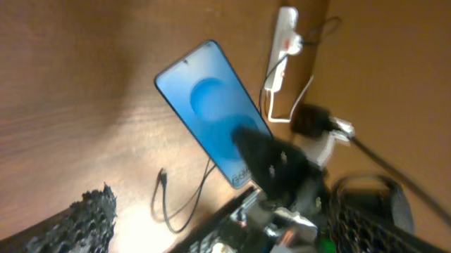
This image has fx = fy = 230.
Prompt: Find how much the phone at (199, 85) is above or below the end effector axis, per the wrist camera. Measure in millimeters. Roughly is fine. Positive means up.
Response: 10

